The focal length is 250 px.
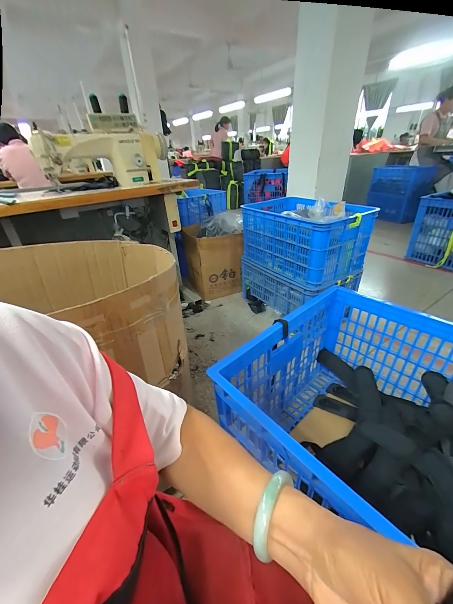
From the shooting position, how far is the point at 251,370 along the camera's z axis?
71.7 centimetres

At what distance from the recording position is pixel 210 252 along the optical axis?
4.899 feet

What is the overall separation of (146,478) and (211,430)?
0.11m

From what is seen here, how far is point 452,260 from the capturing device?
1.79m

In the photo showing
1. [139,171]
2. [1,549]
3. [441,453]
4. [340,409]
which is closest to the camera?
[1,549]

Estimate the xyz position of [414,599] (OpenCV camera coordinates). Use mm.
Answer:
(102, 161, 135)

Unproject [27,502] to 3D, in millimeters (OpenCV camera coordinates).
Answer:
(-122, 123, 152)

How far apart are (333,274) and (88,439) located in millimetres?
1176

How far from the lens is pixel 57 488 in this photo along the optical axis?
16.5 centimetres

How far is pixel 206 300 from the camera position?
5.548 feet

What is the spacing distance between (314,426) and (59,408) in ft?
2.97

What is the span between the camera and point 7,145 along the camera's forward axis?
75.25 inches

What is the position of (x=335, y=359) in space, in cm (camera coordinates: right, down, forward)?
(43.9, 23.1, 99.8)

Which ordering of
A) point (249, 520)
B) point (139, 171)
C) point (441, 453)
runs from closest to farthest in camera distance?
point (249, 520)
point (441, 453)
point (139, 171)

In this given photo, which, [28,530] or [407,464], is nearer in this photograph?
[28,530]

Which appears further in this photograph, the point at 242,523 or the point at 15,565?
the point at 242,523

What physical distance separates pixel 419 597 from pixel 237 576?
0.23 m

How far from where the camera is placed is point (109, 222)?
1349 mm

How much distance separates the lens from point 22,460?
157mm

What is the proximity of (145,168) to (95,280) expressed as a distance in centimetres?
65.3

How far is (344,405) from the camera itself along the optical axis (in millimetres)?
911

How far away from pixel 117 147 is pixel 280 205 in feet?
3.00

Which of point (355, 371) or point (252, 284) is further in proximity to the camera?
point (252, 284)
